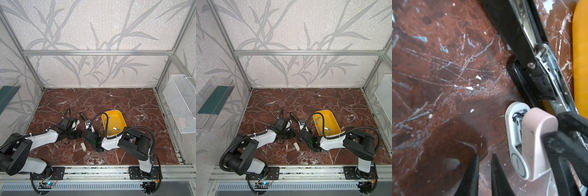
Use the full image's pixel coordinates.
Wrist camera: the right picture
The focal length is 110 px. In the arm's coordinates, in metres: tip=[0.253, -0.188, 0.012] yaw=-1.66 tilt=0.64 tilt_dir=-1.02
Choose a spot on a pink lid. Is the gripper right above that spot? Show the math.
Pink lid: pixel (531, 135)
Going straight down, the gripper lands at: (479, 157)
Gap right in the picture: about 0.024 m
Gap up in the picture: about 0.025 m
Picture right, in the arm's axes = (cos(yaw), sin(yaw)) = (cos(-1.66), sin(-1.66)) = (-0.089, -0.996)
Picture up, in the arm's axes = (-sin(yaw), cos(yaw)) = (0.996, -0.089)
Move = gap right * picture right + gap up * picture up = 0.024 * (-0.089, -0.996) + 0.025 * (0.996, -0.089) = (0.023, -0.026) m
New position = tip + move = (0.253, -0.188) + (0.023, -0.026) = (0.276, -0.214) m
Distance to move = sqrt(0.023^2 + (-0.026)^2) = 0.035 m
Lined up (within 0.02 m)? 0.035 >= 0.02, so no
